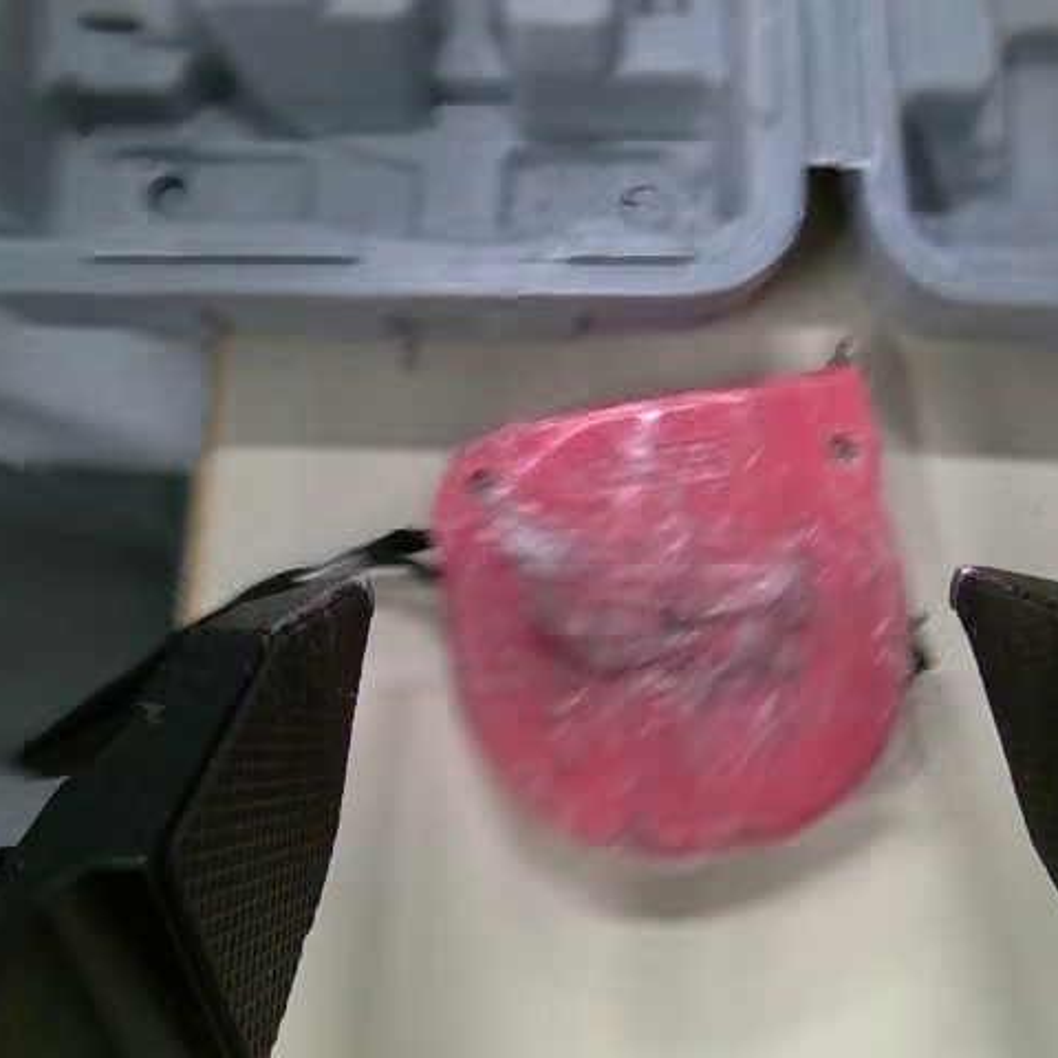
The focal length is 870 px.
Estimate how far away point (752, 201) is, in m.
0.110
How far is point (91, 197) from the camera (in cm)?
12.2
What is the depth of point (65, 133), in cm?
12.5
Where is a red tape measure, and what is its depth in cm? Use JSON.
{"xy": [664, 627], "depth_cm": 10.6}
